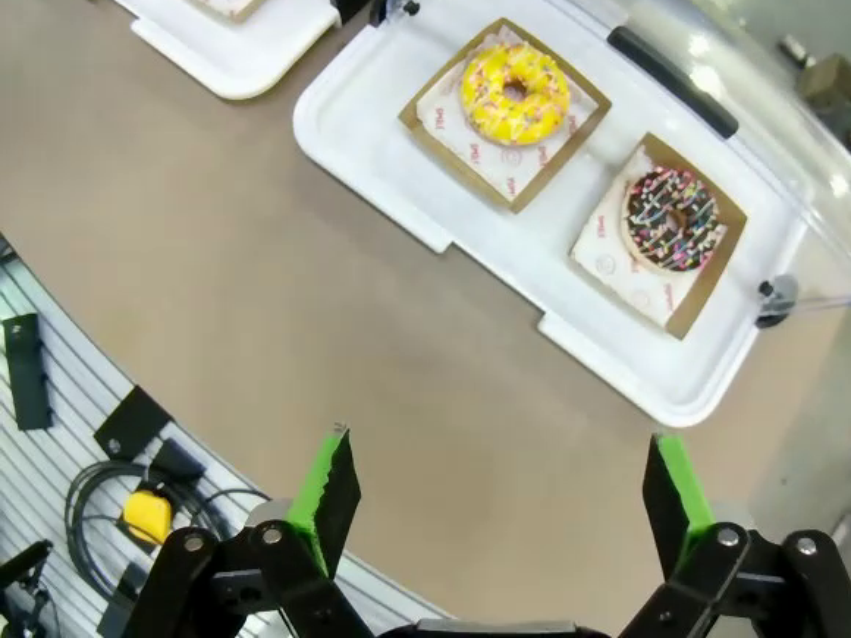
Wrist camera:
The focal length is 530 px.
Suppose the yellow sprinkled donut @ <517, 69> and the chocolate donut @ <672, 231> swapped positions. From the camera's view, which side of the chocolate donut @ <672, 231> would the yellow sprinkled donut @ <517, 69> sit on, left or right?
[A] left
[B] right
=> [B]
To widen the gap between the chocolate donut @ <672, 231> and the yellow sprinkled donut @ <517, 69> by moving only the chocolate donut @ <672, 231>, should it be shoved left or right in the image?
[A] right
[B] left
=> [A]
Could the gripper sweep through the whole left half of the photo and hit the part of the white tray @ <677, 380>?
[A] yes
[B] no
=> [B]
